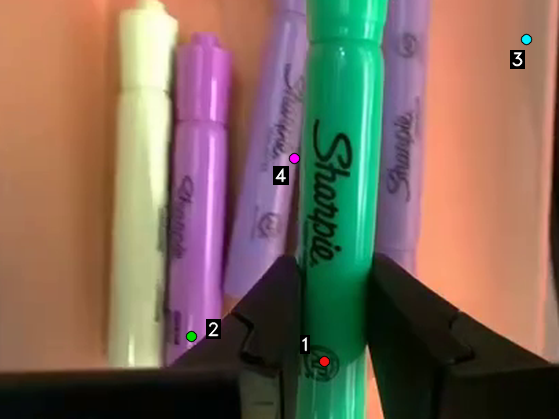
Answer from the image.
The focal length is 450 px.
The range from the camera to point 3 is 0.16 meters.
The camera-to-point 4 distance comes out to 0.15 meters.
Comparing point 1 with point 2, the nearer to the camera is point 1.
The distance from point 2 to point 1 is 0.07 meters.
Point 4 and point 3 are 0.10 meters apart.
